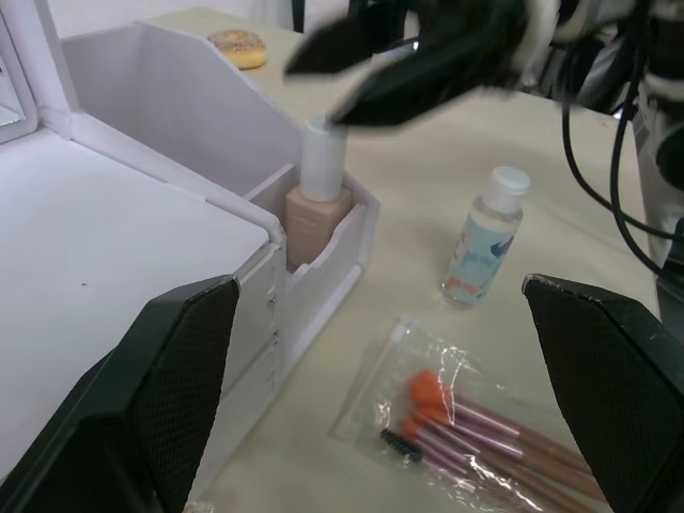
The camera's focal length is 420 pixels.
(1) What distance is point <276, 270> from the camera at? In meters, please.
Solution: 0.17 meters.
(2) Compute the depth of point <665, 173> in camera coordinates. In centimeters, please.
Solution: 28 centimeters.
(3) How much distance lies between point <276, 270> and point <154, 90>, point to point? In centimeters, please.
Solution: 18 centimeters.
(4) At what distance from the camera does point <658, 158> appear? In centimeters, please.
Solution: 28 centimeters.
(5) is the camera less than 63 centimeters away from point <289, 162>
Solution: Yep.
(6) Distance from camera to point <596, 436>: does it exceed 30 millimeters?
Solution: Yep.
